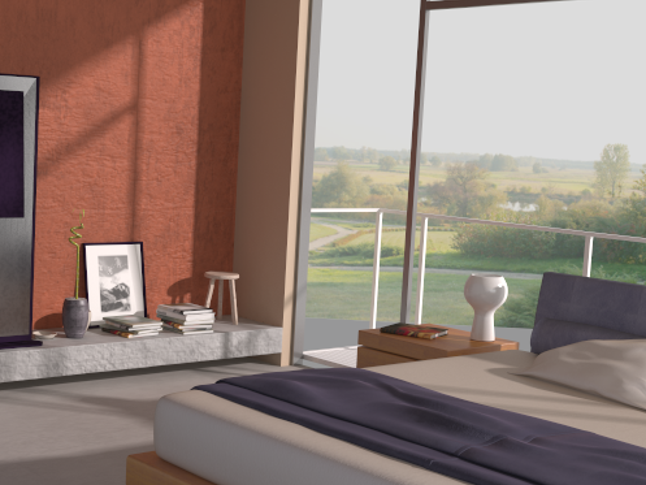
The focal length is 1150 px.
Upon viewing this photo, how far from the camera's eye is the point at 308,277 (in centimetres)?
2494

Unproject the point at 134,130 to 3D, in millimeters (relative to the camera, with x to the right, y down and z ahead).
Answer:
(-1250, -742, 7589)

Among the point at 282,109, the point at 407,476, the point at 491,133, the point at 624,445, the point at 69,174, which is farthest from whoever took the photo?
the point at 491,133

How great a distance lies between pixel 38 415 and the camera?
6.17 meters

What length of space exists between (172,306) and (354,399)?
3.38 m

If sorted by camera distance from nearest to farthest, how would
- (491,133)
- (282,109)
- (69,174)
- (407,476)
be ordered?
(407,476), (69,174), (282,109), (491,133)

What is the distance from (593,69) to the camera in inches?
978

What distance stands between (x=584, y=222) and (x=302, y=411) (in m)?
21.7

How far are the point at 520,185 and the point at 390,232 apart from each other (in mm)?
2932

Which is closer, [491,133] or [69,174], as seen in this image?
[69,174]

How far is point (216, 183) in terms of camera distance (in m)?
8.10

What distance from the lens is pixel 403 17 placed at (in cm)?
2454

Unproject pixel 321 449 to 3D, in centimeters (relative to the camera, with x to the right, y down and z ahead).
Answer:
(-1, 68, 377)

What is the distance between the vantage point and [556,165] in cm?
2501

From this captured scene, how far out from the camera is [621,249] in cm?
2525

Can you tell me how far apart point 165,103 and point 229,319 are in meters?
1.58

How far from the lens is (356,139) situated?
24.7 meters

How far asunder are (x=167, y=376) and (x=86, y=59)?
210 centimetres

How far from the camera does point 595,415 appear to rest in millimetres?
4505

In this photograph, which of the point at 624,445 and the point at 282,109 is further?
the point at 282,109

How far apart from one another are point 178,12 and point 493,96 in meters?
17.7

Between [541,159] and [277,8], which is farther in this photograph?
[541,159]

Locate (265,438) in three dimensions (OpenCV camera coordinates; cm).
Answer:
(-20, 67, 392)
